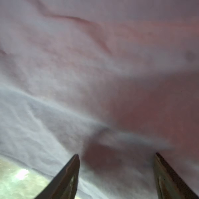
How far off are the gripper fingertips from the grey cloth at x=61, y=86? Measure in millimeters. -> 74 mm
